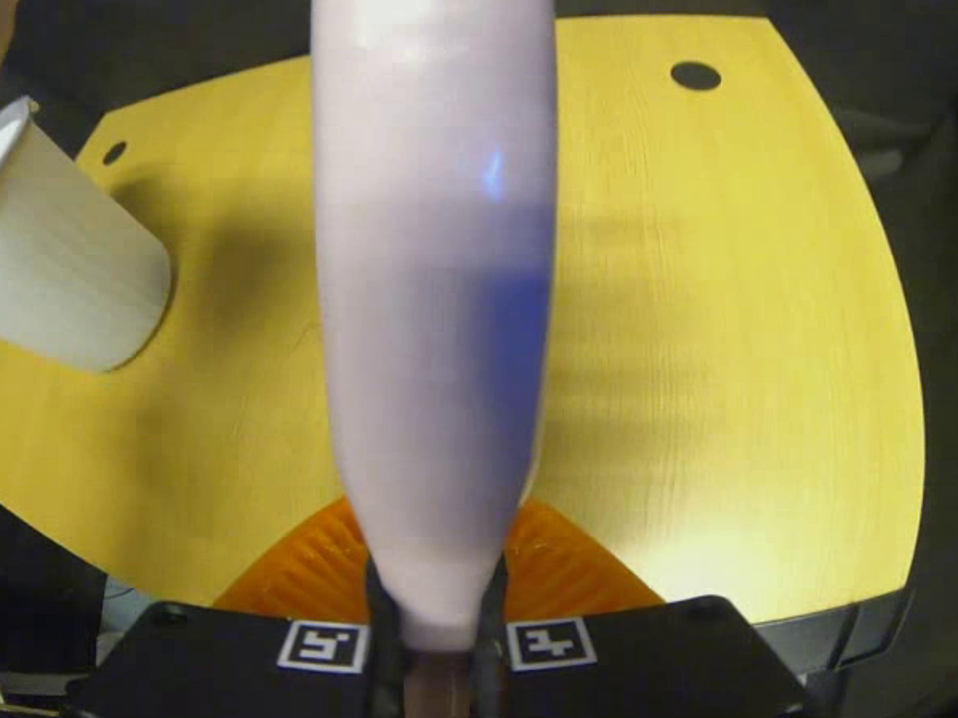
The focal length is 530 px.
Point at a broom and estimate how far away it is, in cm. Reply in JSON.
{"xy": [431, 250], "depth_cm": 7.7}
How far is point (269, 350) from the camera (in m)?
0.40
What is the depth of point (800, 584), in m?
0.20
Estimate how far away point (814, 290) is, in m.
0.28
